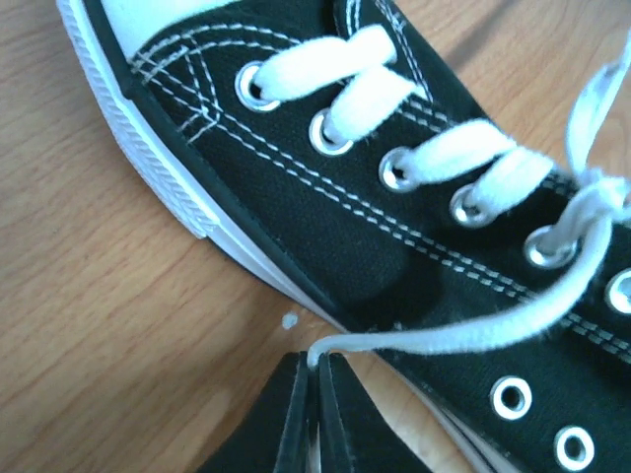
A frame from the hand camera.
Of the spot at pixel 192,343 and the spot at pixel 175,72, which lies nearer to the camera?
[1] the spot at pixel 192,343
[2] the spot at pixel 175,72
[2]
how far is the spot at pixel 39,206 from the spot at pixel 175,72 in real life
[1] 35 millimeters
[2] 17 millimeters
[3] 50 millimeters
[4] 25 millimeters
[3]
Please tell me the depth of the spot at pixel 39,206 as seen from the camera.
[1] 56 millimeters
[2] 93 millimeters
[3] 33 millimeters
[2]
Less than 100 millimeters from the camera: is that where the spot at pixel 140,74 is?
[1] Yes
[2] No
[1]
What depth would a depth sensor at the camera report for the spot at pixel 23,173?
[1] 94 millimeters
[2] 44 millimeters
[1]
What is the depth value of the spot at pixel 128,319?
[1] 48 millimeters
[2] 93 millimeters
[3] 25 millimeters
[2]
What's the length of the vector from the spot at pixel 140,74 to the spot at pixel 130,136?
14 millimeters
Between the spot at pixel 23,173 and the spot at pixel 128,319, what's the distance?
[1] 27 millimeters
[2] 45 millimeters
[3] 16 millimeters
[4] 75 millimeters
[2]
